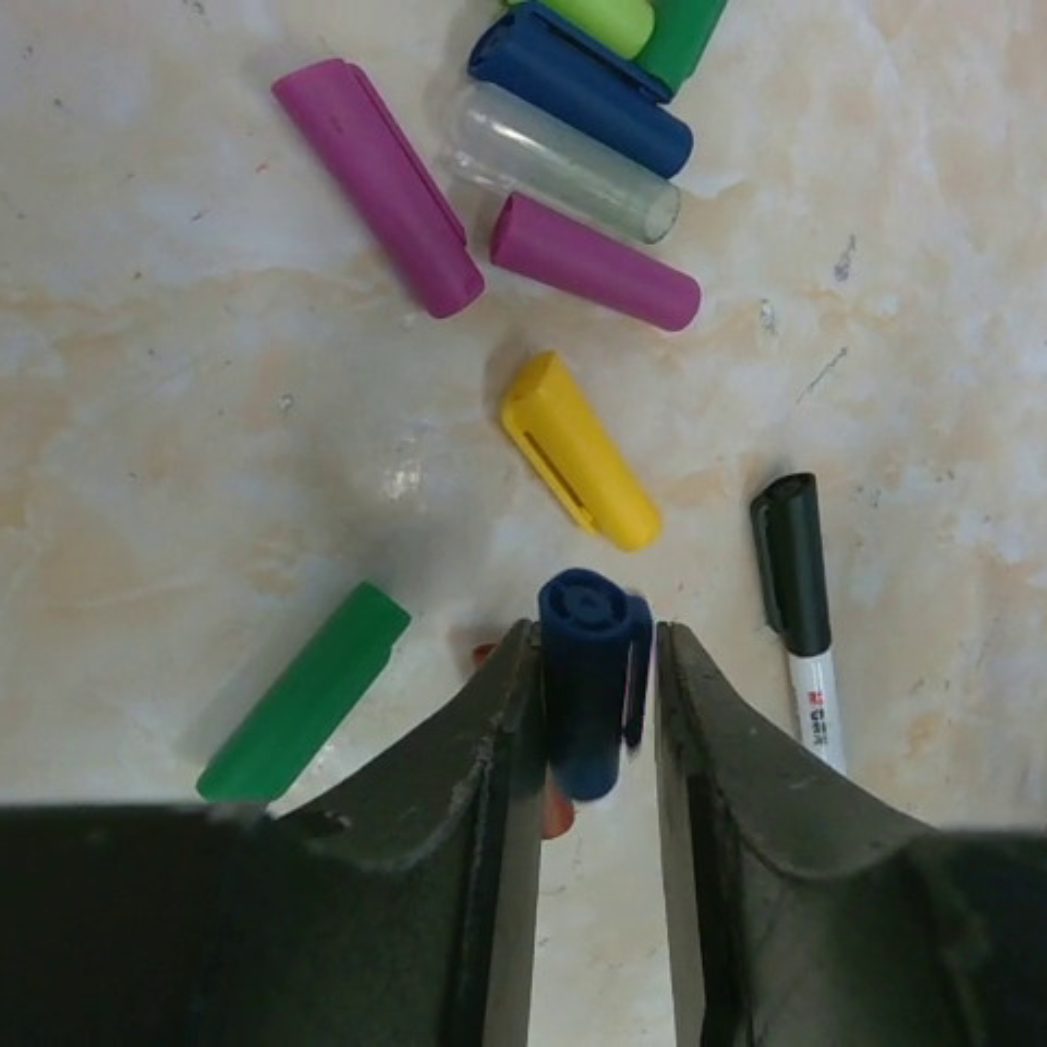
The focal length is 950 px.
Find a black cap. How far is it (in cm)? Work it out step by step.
Pixel: (786, 518)
Opposite edges: (782, 479), (798, 655)
Apparent size = √((798 - 782)² + (655 - 479)²) = 177 px
Real size ≈ 4.1 cm
Depth = focal length · real size / apparent size = 950 · 4.1 / 177 = 22.0 cm
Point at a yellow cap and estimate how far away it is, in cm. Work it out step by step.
Pixel: (548, 419)
Opposite edges: (546, 480), (610, 438)
Apparent size = √((610 - 546)² + (480 - 438)²) = 77 px
Real size ≈ 1.4 cm
Depth = focal length · real size / apparent size = 950 · 1.4 / 77 = 17.3 cm
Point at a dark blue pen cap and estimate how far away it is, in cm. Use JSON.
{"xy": [594, 616], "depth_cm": 13.1}
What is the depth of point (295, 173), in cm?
14.4
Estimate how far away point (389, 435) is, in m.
0.160
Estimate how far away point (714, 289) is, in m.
0.191
